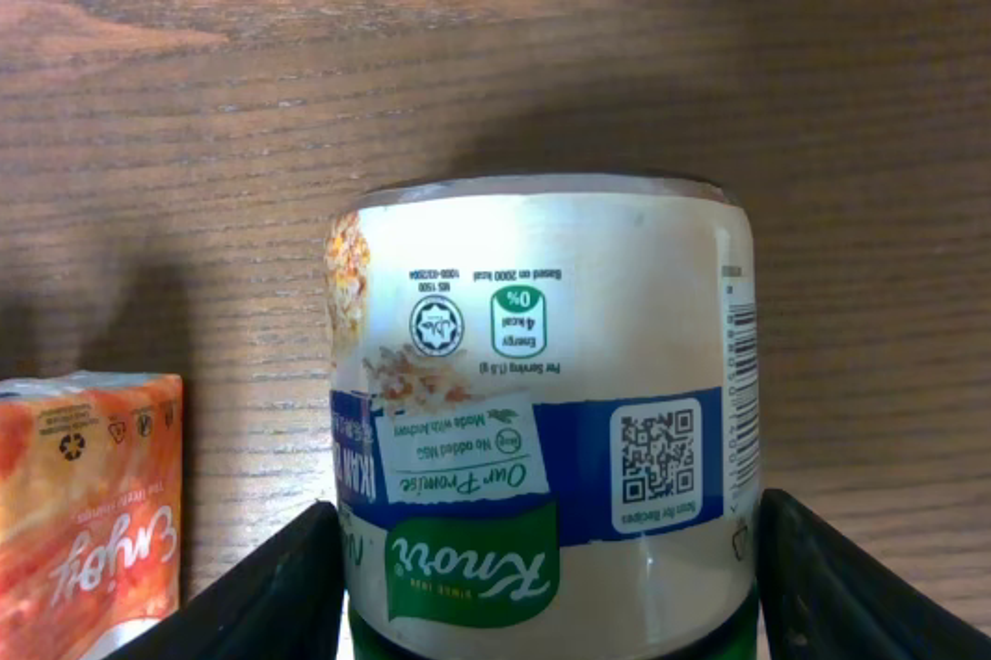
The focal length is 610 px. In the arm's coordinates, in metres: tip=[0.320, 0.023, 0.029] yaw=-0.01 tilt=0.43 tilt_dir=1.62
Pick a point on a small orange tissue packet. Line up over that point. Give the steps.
Small orange tissue packet: at (64, 443)
Going straight down, the gripper lands at: (538, 553)
Gap right in the picture ~ -0.081 m
Gap up in the picture ~ 0.015 m
Picture right, in the arm's axes = (cos(yaw), sin(yaw)) = (cos(-0.01), sin(-0.01)) = (1.000, -0.010)
Picture up, in the arm's axes = (-sin(yaw), cos(yaw)) = (0.010, 1.000)
Move = gap right * picture right + gap up * picture up = -0.081 * (1.000, -0.010) + 0.015 * (0.010, 1.000) = (-0.081, 0.016) m
Goal = tip + move = (0.320, 0.023) + (-0.081, 0.016) = (0.239, 0.039) m
Length of the move = sqrt((-0.081)**2 + 0.016**2) = 0.083 m
Lined up to begin with (within 0.02 m)? 0.083 >= 0.02, so no
